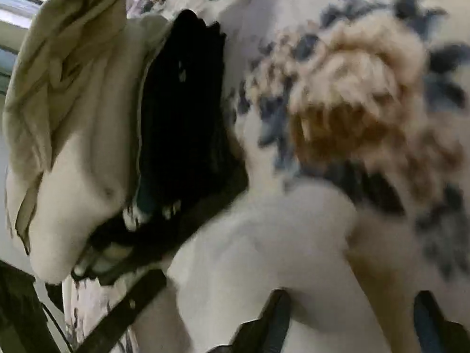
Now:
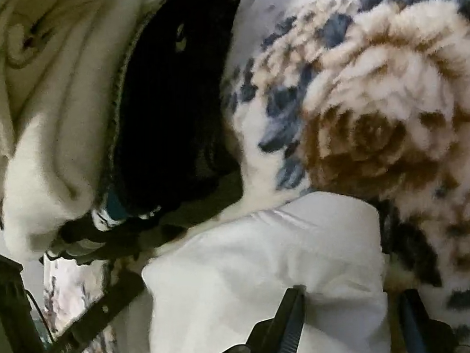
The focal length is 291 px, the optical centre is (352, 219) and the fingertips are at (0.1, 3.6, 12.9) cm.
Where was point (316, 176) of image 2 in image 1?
[303, 155]
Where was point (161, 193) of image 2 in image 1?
[182, 189]
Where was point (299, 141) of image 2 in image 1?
[288, 133]
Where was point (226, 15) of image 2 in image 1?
[217, 47]
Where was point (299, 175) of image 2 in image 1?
[290, 158]
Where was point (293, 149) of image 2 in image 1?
[283, 140]
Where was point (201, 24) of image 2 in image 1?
[197, 57]
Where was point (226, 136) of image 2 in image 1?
[230, 142]
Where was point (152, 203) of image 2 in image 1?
[174, 197]
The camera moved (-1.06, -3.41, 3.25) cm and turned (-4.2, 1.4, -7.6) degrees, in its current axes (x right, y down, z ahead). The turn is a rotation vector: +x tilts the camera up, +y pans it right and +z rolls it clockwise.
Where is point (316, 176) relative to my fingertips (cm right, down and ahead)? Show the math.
Same point in image 1: (303, 155)
Lens distortion: small
Without the rotation = (303, 155) rotated by (4.2, -1.4, 7.6) degrees = (305, 125)
Parallax in y = 125 - 176 = -51 px
Pixels from centre = 125 - 219 = -94 px
Depth = (focal length * move down - pixels from centre * move ahead) / parallax = (291 * (-3.41) - (-94) * 3.25) / (-51) = (-992.31 - (-305.5)) / (-51) = -686.81 / (-51) = 13.5 cm
Right of the camera = (x - centre x) * depth / focal length = (316 - 352) * 13.5 / 291 = -1.7 cm
Down from the camera = (y - centre y) * depth / focal length = (176 - 219) * 13.5 / 291 = -2.0 cm
From the fingertips = (right, down, depth) - fingertips = (-1.7, -2.0, 13.5) - (0.1, 3.6, 12.9) = (-1.8, -5.6, 0.6) cm
Between the fingers? no
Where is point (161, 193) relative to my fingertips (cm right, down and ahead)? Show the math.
Same point in image 1: (182, 189)
Lens distortion: too large to triangulate
Depth: about 14.1 cm
Right of the camera: about -11.0 cm
Down from the camera: about -1.5 cm
From the fingertips = (right, down, depth) - fingertips = (-11.0, -1.5, 14.1) - (0.1, 3.6, 12.9) = (-11.1, -5.1, 1.2) cm
Between the fingers? no
